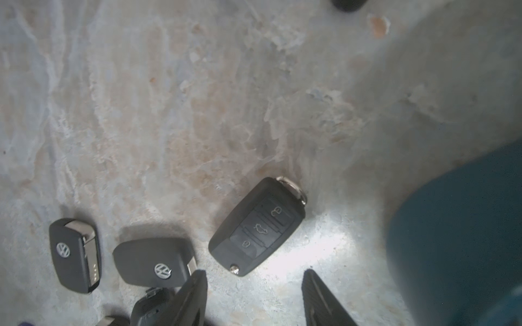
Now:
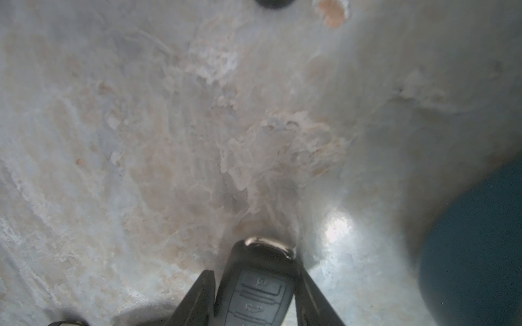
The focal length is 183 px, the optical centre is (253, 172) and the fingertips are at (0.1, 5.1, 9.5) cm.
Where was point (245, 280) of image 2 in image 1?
[266, 204]
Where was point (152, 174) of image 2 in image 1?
[209, 107]
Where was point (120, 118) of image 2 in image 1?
[200, 55]
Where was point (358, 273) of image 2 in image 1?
[342, 233]
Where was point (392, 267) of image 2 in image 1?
[369, 234]
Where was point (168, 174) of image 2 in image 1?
[222, 110]
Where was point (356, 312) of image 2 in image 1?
[331, 269]
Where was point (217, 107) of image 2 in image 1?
[277, 69]
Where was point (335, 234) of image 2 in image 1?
[334, 196]
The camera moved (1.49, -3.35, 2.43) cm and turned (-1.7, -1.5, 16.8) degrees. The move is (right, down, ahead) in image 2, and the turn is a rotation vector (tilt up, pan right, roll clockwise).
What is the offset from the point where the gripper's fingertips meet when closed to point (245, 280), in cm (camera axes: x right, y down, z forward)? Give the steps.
Match in image 1: (266, 204)
Lens distortion: small
Without the rotation = (266, 204) rotated by (1.7, 1.5, -16.8) degrees = (279, 193)
Disparity in y = 193 - 280 = -87 px
Pixels from centre = 193 - 172 = 21 px
Depth = (focal length * move down - pixels from centre * move ahead) / disparity = (183 * (-3.35) - 21 * 2.43) / (-87) = (-613.05 - 51.03) / (-87) = -664.08 / (-87) = 7.6 cm
Right of the camera: about -0.3 cm
Down from the camera: about 4.2 cm
From the fingertips = (right, down, depth) - fingertips = (-0.3, 4.2, 7.6) - (0.1, 5.1, 9.5) = (-0.4, -0.9, -1.9) cm
Between the fingers? maybe
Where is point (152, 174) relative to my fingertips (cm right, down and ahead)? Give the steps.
Match in image 1: (209, 107)
Lens distortion: small, but non-square pixels can throw off triangulation
Depth: about 9.2 cm
Right of the camera = (x - centre x) * depth / focal length = (152 - 253) * 9.2 / 183 = -5.1 cm
Down from the camera = (y - centre y) * depth / focal length = (174 - 172) * 9.2 / 183 = 0.1 cm
From the fingertips = (right, down, depth) - fingertips = (-5.1, 0.1, 9.2) - (0.1, 5.1, 9.5) = (-5.2, -5.0, -0.3) cm
Between the fingers? no
